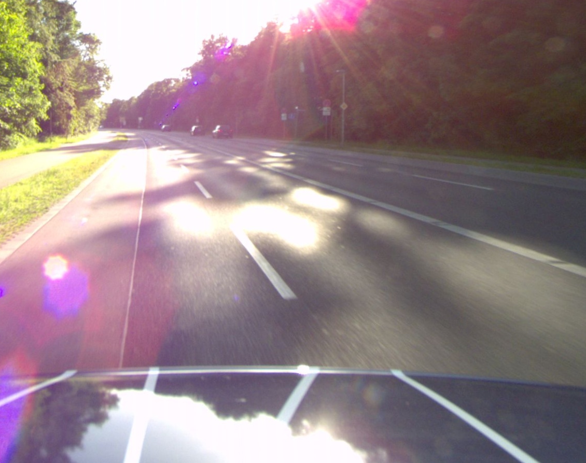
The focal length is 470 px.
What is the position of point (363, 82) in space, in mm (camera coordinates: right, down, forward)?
(5582, -12348, 40813)

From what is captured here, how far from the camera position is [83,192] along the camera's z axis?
37.4ft

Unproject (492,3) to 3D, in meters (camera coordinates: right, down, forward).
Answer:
(8.30, -9.88, 22.09)

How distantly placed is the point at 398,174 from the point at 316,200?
5.70m

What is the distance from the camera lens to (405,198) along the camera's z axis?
430 inches

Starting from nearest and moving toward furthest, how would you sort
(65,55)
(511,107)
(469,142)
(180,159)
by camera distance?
(180,159)
(511,107)
(469,142)
(65,55)

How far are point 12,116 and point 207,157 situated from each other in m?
15.4

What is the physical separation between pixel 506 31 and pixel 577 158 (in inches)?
289

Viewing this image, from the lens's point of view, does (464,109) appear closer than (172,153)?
Yes

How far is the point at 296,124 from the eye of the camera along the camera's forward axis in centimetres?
5361

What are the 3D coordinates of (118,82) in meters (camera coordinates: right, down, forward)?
(-24.80, -20.92, 62.50)

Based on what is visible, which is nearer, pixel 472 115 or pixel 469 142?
pixel 472 115

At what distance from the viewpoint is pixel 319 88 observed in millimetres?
49464

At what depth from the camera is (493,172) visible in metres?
16.1

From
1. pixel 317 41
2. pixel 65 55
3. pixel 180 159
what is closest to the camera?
pixel 180 159

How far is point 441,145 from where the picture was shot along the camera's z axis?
28824mm

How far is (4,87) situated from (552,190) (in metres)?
24.6

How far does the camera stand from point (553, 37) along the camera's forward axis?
2381 cm

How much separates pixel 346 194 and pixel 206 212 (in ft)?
12.3

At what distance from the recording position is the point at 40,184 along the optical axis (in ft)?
37.9

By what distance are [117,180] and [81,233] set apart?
7.38 metres

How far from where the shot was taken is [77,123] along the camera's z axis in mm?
51452

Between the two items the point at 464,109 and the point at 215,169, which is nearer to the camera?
the point at 215,169
